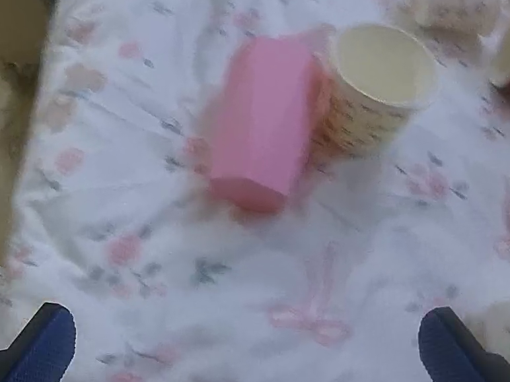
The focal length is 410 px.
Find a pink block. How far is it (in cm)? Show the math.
Pixel: (263, 127)
Edge pixels: (216, 113), (311, 132)
Apparent size = sqrt((311 - 216)**2 + (132 - 113)**2) = 97 px
Physical size ~ 5.7 cm
Distance from the camera = focal length * physical size / apparent size = 410 * 5.7 / 97 = 24.1 cm
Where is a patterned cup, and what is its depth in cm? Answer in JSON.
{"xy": [384, 74], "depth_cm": 22.4}
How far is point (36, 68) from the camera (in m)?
0.926
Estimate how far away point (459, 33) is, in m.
0.336
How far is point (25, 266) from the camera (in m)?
0.224
